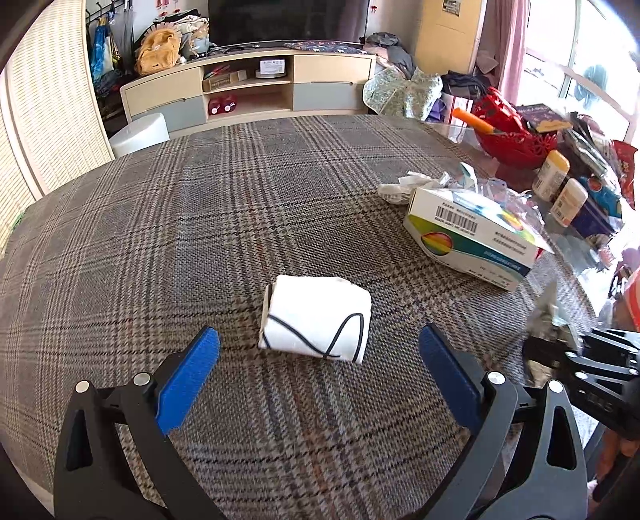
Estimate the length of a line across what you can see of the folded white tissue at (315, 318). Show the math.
Actual size ≈ 4.7 cm
Edge pixels: (310, 356), (322, 276)
Apparent size = √((322 − 310)² + (356 − 276)²) = 81 px
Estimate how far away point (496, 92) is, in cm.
36.1
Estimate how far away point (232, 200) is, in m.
0.240
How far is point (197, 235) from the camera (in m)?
0.209
